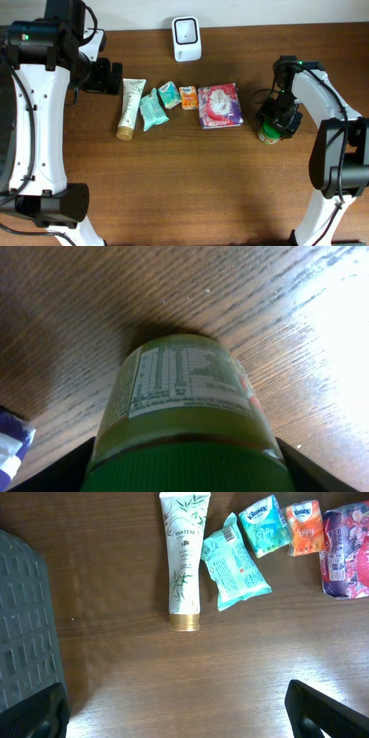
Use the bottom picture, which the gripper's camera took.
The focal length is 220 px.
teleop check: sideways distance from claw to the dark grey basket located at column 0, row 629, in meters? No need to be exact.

left: 0.19 metres

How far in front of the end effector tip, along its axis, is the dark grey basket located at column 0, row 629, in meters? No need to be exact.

approximately 0.13 metres

